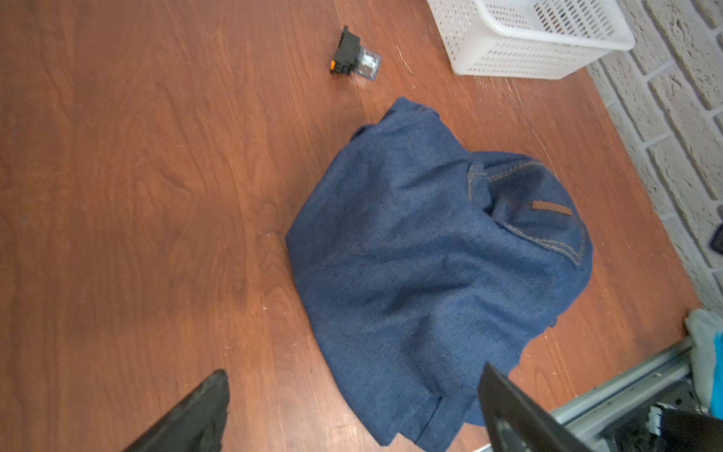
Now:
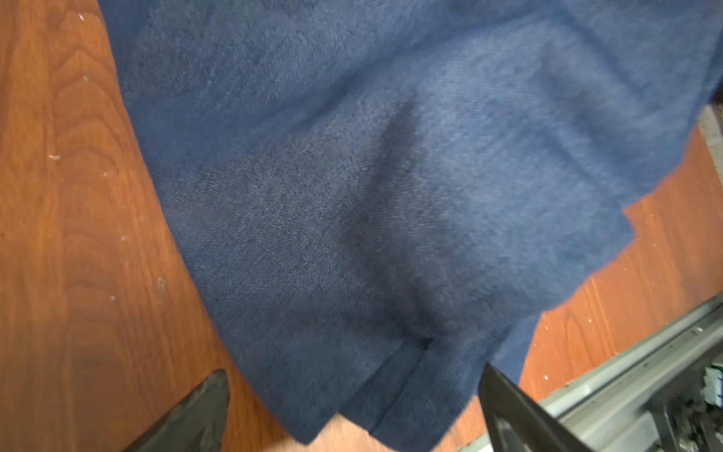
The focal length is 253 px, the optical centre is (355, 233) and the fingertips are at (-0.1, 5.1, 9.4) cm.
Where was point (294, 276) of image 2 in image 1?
[376, 363]
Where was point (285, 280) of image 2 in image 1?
[372, 364]
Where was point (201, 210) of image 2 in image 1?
[334, 334]
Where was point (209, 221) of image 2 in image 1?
[337, 338]
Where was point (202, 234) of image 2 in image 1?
[332, 343]
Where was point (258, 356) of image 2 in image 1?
[362, 402]
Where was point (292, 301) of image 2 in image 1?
[375, 375]
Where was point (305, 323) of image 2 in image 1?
[382, 386]
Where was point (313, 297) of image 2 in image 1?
[385, 373]
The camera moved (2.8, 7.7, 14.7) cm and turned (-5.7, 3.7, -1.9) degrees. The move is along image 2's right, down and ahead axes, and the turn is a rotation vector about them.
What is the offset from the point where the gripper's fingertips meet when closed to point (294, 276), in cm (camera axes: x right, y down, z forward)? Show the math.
Same point in image 1: (376, 363)
Lens distortion: small
Corrected for the turn = (376, 363) rotated by (5.7, -3.7, 1.9) degrees = (355, 333)
Disparity in x = 355 - 294 = 61 px
Pixels from centre = 355 - 355 = 0 px
Depth = (focal length * move right - pixels from centre * move ahead) / disparity = (253 * 2.8 - 0 * 14.7) / 61 = (708.4 - 0) / 61 = 708.4 / 61 = 11.6 cm
Right of the camera ~ -2.8 cm
Down from the camera ~ 1.8 cm
Offset = (right, down, depth) - fingertips = (-2.8, 1.8, 11.6) - (-0.1, 5.1, 9.4) = (-2.7, -3.3, 2.2) cm
Between the fingers? no
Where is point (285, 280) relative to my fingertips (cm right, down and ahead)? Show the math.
Same point in image 1: (372, 364)
Lens distortion: small
Corrected for the turn = (372, 364) rotated by (5.7, -3.7, 1.9) degrees = (351, 334)
Disparity in x = 351 - 285 = 66 px
Pixels from centre = 351 - 355 = -4 px
Depth = (focal length * move right - pixels from centre * move ahead) / disparity = (253 * 2.8 - (-4) * 14.7) / 66 = (708.4 - (-58.8)) / 66 = 767.2 / 66 = 11.6 cm
Right of the camera ~ -3.2 cm
Down from the camera ~ 2.0 cm
Offset = (right, down, depth) - fingertips = (-3.2, 2.0, 11.6) - (-0.1, 5.1, 9.4) = (-3.1, -3.1, 2.2) cm
Between the fingers? no
